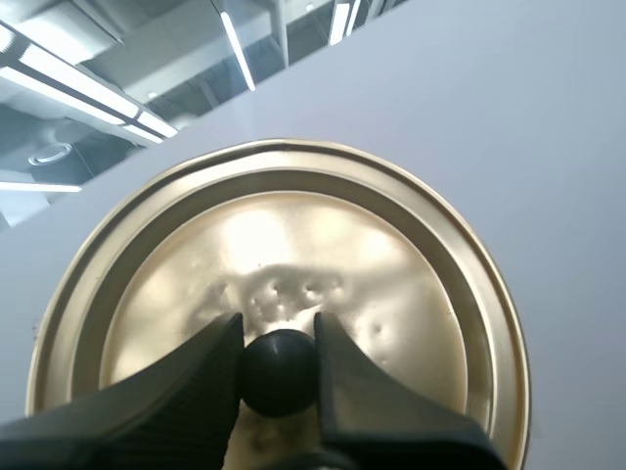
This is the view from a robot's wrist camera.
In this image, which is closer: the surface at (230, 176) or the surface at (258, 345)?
the surface at (258, 345)
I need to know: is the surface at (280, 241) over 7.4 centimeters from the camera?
yes
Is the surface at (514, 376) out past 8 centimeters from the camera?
yes
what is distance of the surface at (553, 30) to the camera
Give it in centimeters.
44.1 centimeters
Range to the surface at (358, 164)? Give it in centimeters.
15.2 centimeters
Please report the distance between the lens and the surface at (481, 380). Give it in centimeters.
13.6 centimeters
